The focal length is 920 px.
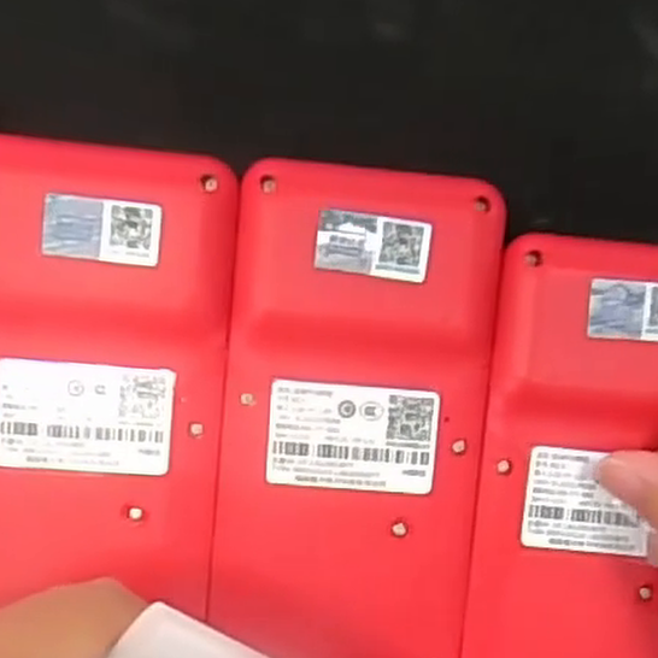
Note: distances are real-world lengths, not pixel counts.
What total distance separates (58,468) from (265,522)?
50 mm

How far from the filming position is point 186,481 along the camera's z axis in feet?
0.70

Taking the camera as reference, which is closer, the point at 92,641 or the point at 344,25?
the point at 92,641

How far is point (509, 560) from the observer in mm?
218

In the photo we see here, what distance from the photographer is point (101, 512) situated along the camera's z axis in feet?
0.69

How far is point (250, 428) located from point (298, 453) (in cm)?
1.3

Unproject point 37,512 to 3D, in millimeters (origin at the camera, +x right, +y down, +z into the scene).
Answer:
(-68, 43, 211)

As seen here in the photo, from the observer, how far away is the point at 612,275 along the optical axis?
21.6 cm

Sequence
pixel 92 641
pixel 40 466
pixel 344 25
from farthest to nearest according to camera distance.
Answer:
pixel 344 25, pixel 40 466, pixel 92 641

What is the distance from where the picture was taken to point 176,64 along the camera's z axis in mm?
231

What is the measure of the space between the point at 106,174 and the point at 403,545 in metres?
0.11

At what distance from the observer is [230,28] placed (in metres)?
0.23

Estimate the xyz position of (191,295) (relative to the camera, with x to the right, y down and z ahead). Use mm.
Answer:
(-31, -7, 212)

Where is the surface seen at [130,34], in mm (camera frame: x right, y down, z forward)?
(-47, -69, 230)

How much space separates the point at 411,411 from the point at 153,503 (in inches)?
2.54

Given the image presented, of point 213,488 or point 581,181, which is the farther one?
point 581,181

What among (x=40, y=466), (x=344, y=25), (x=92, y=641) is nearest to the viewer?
(x=92, y=641)

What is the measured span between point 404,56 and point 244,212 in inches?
2.26

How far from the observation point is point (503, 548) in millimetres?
218

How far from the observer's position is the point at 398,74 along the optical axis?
0.23 metres

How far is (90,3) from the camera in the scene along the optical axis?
0.23 metres

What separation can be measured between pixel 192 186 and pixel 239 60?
1.51 inches

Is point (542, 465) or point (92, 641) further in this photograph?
point (542, 465)
